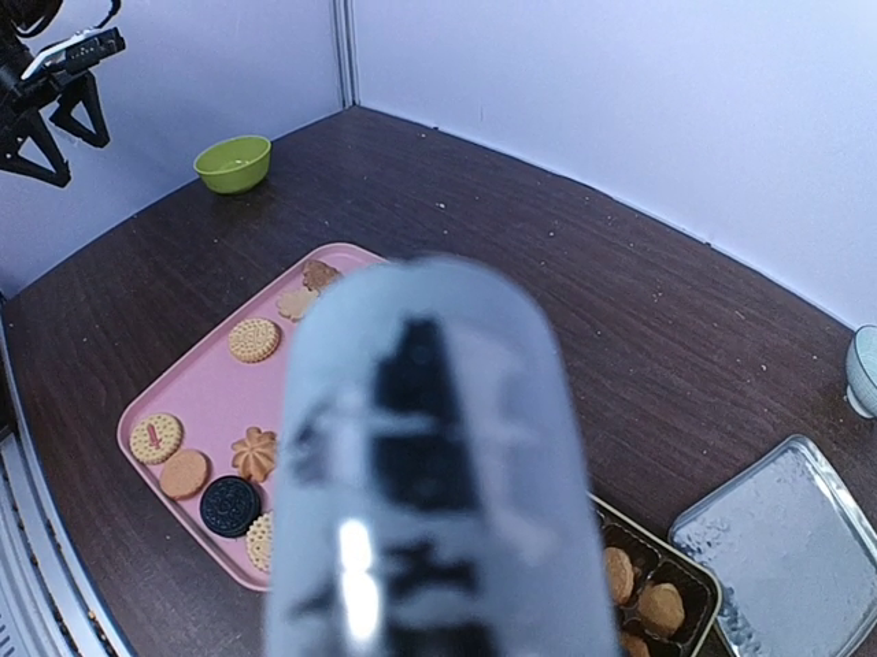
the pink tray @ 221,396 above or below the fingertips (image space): Above.
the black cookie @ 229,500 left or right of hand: Left.
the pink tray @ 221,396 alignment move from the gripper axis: 194 mm left, 114 mm down.
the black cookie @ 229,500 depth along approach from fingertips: 154 mm.
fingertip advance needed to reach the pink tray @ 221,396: 245 mm.
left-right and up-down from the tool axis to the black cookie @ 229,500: 156 mm left, 144 mm down.
